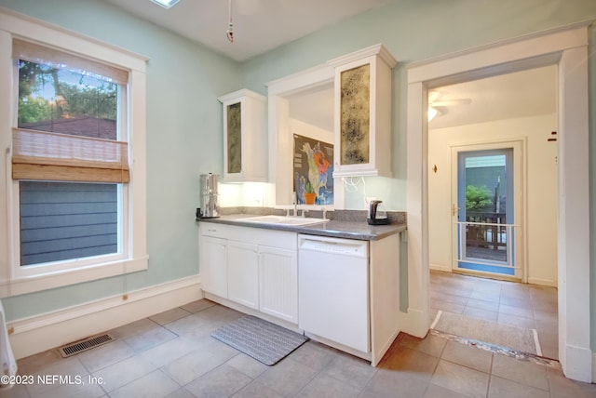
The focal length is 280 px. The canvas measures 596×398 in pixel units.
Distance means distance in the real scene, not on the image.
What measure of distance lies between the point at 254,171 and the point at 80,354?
85.4 inches

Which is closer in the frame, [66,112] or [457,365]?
[457,365]

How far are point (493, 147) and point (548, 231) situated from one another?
55.7 inches

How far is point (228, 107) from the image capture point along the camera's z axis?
3307 mm

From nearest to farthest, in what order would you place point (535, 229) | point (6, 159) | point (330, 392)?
point (330, 392)
point (6, 159)
point (535, 229)

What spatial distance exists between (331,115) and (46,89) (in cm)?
314

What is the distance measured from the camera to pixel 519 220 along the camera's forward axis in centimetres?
418

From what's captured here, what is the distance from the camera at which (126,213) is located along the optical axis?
2619 millimetres

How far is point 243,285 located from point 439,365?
170cm

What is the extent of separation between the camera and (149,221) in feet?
8.97

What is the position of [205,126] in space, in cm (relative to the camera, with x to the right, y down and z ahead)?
(-108, -84, 322)

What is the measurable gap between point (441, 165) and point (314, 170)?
2304mm

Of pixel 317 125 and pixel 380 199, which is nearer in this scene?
pixel 380 199

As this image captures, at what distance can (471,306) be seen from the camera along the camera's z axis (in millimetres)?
3023

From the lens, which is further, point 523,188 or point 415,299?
point 523,188

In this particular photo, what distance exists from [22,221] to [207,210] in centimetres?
147

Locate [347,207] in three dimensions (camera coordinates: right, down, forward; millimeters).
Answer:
(485, 86, 2697)

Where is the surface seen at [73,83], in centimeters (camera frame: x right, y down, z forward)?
(-189, -98, 233)

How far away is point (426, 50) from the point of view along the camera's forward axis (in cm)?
230

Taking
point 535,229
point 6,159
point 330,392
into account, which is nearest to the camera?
point 330,392

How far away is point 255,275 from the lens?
2.55 meters

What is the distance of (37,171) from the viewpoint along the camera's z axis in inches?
82.9

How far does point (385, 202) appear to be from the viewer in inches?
98.4
